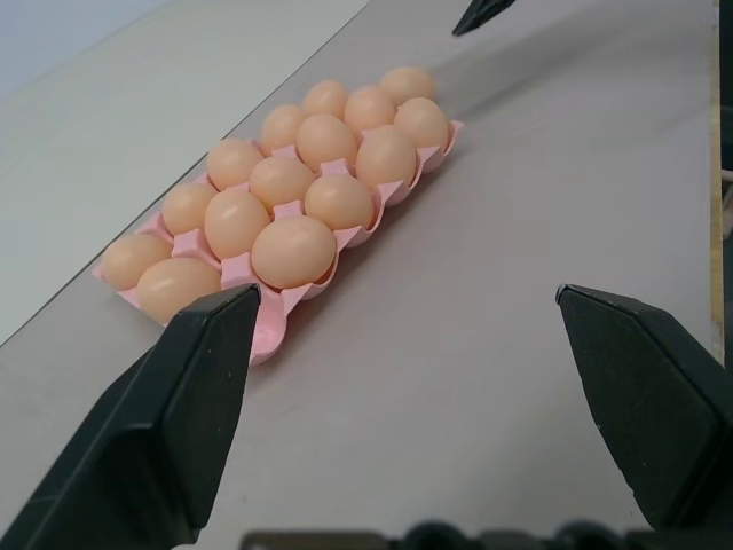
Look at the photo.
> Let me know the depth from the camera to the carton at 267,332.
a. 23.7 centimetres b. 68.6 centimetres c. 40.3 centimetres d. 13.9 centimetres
a
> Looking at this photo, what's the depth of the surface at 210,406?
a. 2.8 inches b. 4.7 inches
a
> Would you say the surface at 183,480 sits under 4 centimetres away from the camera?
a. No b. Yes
a
